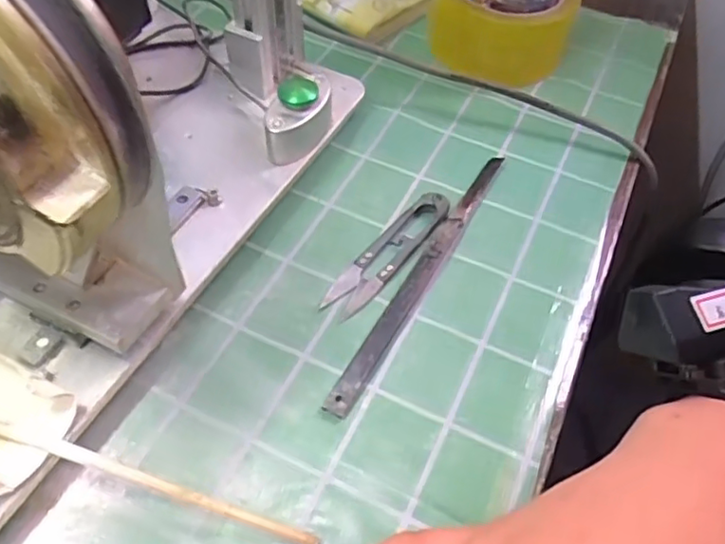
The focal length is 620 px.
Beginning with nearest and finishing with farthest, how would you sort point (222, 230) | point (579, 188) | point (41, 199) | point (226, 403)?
point (41, 199)
point (226, 403)
point (222, 230)
point (579, 188)

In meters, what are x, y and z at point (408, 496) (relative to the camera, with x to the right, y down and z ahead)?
(0.020, 0.097, 0.270)

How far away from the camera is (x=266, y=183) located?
13.86 inches

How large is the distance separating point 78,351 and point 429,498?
16.9cm

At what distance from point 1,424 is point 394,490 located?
0.534 ft

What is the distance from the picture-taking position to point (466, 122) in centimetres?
42.1

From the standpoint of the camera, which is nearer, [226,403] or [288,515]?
[288,515]

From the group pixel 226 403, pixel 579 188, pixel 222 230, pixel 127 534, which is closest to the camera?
pixel 127 534

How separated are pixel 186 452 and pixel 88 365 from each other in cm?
5.8

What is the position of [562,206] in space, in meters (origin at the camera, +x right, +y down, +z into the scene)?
(0.122, -0.040, 0.378)

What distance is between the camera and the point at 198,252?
32.0cm

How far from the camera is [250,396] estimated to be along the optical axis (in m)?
0.29

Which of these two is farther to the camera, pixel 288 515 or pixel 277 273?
pixel 277 273

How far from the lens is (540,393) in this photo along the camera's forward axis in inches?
11.89

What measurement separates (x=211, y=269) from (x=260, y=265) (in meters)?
0.03

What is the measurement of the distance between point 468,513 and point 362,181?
202mm

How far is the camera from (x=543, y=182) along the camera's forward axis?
390mm

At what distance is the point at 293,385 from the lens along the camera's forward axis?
0.30 meters

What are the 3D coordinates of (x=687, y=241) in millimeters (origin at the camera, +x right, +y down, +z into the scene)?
(220, -21, 417)

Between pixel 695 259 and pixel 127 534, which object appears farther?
pixel 695 259

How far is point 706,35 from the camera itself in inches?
25.21

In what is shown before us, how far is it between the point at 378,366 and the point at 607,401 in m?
0.17

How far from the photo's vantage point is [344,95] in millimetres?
412
